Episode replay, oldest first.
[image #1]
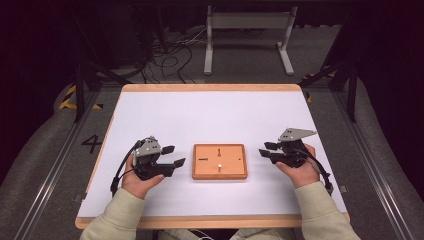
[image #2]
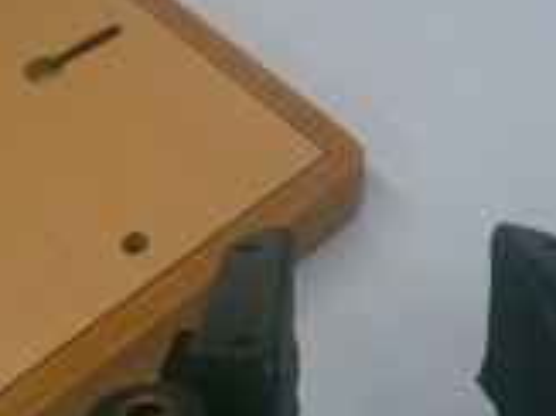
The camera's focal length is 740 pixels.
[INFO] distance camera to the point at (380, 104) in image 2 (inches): 9.0
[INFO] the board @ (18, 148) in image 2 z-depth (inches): 7.7
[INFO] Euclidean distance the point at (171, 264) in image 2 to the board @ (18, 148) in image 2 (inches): 2.2
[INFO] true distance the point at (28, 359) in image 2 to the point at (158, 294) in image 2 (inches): 1.2
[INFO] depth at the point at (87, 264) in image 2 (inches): 6.8
